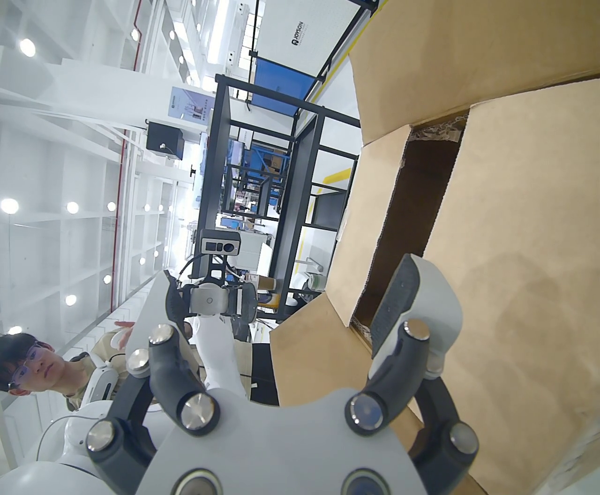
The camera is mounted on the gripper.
the spot at <409, 346> z distance from camera ... 70 millimeters.
proximity winner the spot at <434, 59> vs the spot at <108, 233> ... The spot at <434, 59>.
the spot at <520, 404> depth value ... 108 millimeters.
depth separation the spot at <470, 278> to the spot at <203, 187> ... 595 millimeters.
camera range to the spot at <296, 329> ... 342 millimeters.
spatial distance the spot at <203, 187> to the spot at <520, 404> ... 806 millimeters.
3D dist the spot at <296, 329> to the spot at <434, 59> ... 347 millimeters.
